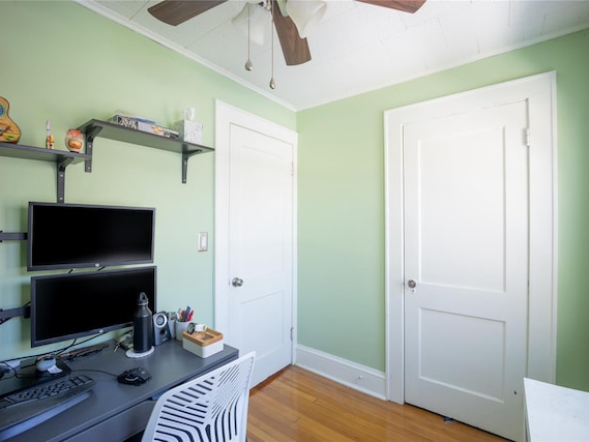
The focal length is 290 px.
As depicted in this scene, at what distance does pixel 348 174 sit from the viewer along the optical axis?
243 centimetres

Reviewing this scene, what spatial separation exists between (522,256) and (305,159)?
1.79 meters

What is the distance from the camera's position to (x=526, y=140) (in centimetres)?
169

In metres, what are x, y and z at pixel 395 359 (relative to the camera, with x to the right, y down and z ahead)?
(0.77, 1.05, 2.16)

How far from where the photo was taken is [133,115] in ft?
4.90

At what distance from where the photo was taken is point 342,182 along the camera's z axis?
2462 mm

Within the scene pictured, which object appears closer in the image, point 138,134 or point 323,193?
point 138,134

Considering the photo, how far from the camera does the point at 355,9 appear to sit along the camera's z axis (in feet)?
4.78

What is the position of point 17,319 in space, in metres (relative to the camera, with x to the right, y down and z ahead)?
(-1.20, 0.43, 1.28)

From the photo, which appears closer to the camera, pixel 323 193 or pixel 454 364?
pixel 454 364

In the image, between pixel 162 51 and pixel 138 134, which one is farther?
pixel 162 51

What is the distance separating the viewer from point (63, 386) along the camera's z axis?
1.09 m

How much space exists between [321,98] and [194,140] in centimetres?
129

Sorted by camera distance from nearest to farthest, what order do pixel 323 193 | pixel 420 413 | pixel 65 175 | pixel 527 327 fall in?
pixel 65 175 → pixel 527 327 → pixel 420 413 → pixel 323 193

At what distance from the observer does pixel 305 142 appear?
2.70 meters

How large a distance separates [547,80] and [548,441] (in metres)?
1.80

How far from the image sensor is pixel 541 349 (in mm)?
1657

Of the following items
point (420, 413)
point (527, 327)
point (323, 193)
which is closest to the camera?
point (527, 327)

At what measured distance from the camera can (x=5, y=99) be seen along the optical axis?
122cm

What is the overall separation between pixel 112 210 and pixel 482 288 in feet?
7.21

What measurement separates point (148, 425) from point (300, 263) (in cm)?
187

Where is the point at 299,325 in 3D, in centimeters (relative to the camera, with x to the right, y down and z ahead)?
(5, 99, 274)

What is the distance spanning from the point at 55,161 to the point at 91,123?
26 centimetres
